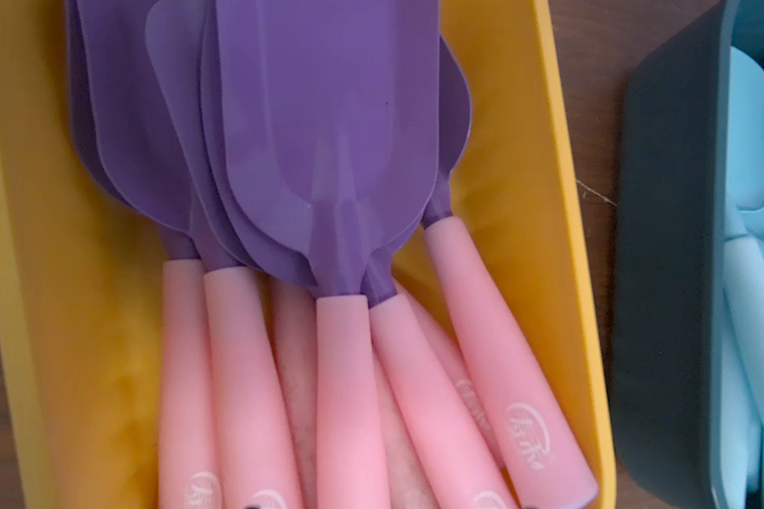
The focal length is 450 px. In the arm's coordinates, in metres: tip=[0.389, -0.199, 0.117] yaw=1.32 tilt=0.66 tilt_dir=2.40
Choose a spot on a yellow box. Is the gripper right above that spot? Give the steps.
Yellow box: pixel (555, 217)
Going straight down, the gripper lands at: (334, 434)
Error right in the picture ~ 0.077 m
Error up in the picture ~ 0.065 m
Picture right, in the arm's axes = (cos(yaw), sin(yaw)) = (cos(1.32), sin(1.32)) = (0.248, 0.969)
Picture up, in the arm's axes = (-sin(yaw), cos(yaw)) = (-0.969, 0.248)
Move = error right * picture right + error up * picture up = 0.077 * (0.248, 0.969) + 0.065 * (-0.969, 0.248) = (-0.044, 0.091) m
Target = tip + move = (0.389, -0.199) + (-0.044, 0.091) = (0.345, -0.108) m
Distance to move = sqrt((-0.044)**2 + 0.091**2) = 0.101 m
Lined up (within 0.02 m)? 0.101 >= 0.02, so no
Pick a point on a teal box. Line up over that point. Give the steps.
Teal box: pixel (664, 315)
Going straight down, the gripper lands at: (334, 434)
Error right in the picture ~ 0.153 m
Error up in the picture ~ 0.030 m
Picture right, in the arm's axes = (cos(yaw), sin(yaw)) = (cos(1.32), sin(1.32)) = (0.248, 0.969)
Picture up, in the arm's axes = (-sin(yaw), cos(yaw)) = (-0.969, 0.248)
Move = error right * picture right + error up * picture up = 0.153 * (0.248, 0.969) + 0.030 * (-0.969, 0.248) = (0.009, 0.156) m
Target = tip + move = (0.389, -0.199) + (0.009, 0.156) = (0.398, -0.043) m
Distance to move = sqrt(0.009**2 + 0.156**2) = 0.156 m
Lined up before the move (within 0.02 m)? 0.156 >= 0.02, so no
